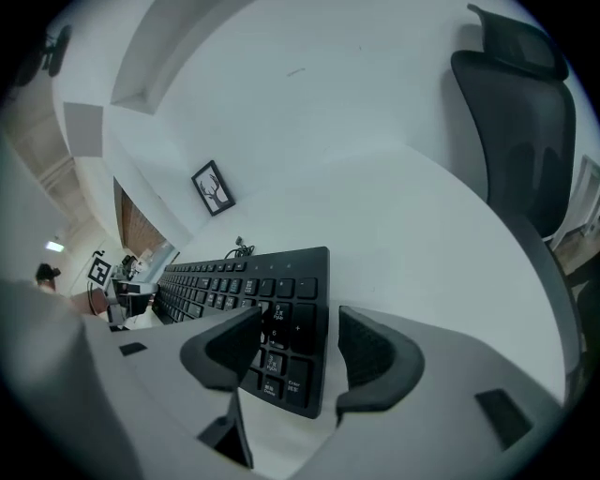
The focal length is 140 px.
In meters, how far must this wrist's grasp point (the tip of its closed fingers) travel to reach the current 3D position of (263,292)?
0.025

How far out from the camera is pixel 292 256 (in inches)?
4.74

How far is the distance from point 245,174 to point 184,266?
407 mm

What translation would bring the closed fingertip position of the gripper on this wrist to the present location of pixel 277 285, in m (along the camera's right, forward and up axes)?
(-0.012, 0.007, 0.013)

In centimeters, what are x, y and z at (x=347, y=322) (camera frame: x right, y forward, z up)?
(3.3, 8.7, -6.0)

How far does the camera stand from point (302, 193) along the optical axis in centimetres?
31.5

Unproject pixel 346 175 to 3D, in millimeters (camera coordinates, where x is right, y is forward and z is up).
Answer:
(101, 286, 134)

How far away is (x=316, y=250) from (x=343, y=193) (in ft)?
0.546

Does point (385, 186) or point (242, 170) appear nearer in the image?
point (385, 186)

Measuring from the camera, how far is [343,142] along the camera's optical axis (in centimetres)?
34.4

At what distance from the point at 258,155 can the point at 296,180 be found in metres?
0.165

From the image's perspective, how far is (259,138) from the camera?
37.9cm

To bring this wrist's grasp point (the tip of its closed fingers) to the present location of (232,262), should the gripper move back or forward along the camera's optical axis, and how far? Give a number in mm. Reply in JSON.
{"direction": "forward", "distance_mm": 37}

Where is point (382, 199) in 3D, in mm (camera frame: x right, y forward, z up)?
(122, 187, 56)

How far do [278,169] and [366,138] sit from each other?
11.12 inches

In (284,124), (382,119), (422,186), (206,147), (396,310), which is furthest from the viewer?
(206,147)

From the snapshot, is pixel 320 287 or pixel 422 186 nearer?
pixel 320 287

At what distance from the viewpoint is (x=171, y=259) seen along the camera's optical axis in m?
0.712

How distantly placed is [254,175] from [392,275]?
1.675ft

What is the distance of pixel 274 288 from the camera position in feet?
0.375

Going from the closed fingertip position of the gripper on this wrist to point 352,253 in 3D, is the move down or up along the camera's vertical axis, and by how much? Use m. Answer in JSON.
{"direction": "up", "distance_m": 0.035}

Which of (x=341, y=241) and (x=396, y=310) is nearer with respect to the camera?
(x=396, y=310)

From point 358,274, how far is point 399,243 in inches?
2.20

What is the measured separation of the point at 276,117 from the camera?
328 millimetres

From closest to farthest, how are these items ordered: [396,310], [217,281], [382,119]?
[396,310]
[217,281]
[382,119]

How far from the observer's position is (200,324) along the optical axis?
0.064 metres

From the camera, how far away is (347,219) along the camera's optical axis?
190mm
